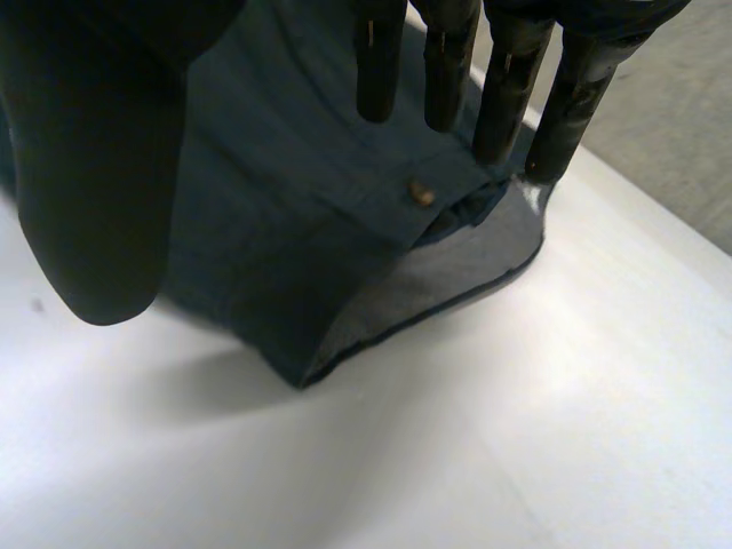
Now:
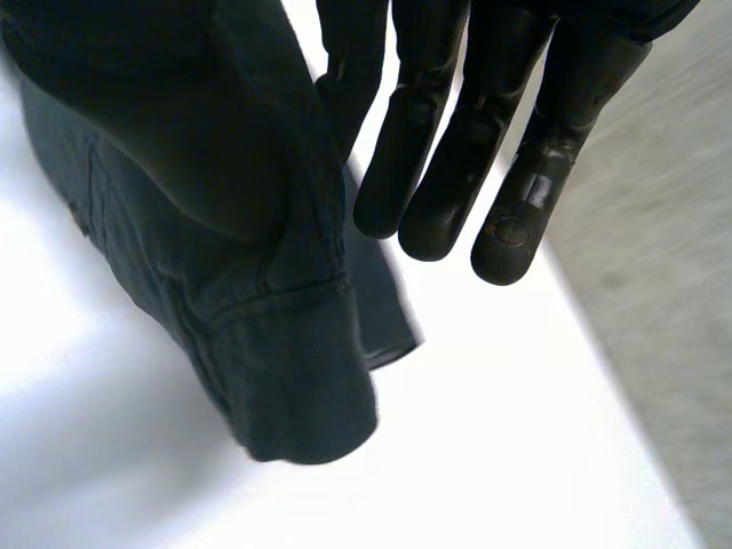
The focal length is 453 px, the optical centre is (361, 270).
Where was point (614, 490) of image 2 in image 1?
out of view
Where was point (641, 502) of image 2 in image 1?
out of view
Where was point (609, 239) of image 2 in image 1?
out of view
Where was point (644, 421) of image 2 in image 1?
out of view
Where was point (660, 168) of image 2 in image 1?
out of view
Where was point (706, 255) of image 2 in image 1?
out of view
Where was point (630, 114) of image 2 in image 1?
out of view
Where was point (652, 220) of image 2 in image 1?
out of view
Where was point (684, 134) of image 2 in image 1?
out of view
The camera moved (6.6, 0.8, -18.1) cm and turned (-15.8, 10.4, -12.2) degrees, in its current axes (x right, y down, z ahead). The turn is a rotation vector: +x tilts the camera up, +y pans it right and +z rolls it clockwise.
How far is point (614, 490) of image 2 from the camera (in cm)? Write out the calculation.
Match in image 1: out of view, so can't triangulate
Estimated depth ≈ 61.7 cm
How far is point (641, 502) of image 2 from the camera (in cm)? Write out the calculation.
Match in image 1: out of view, so can't triangulate
Estimated depth ≈ 63.3 cm
